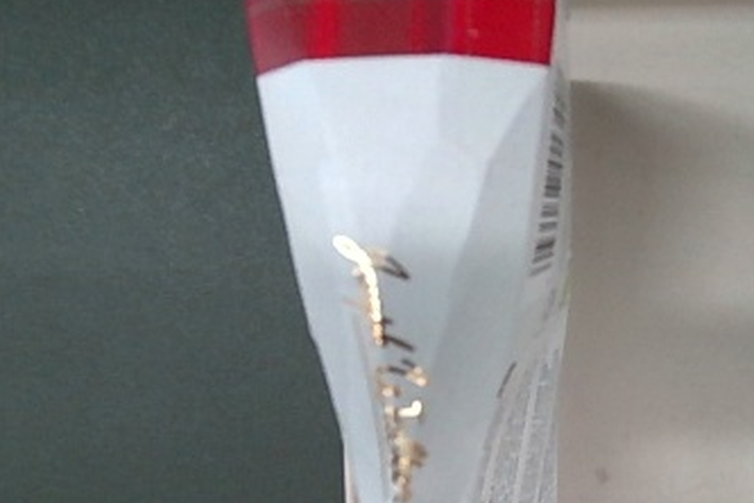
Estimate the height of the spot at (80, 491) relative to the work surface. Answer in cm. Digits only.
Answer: 0.0
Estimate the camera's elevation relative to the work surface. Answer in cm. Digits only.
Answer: 23.8
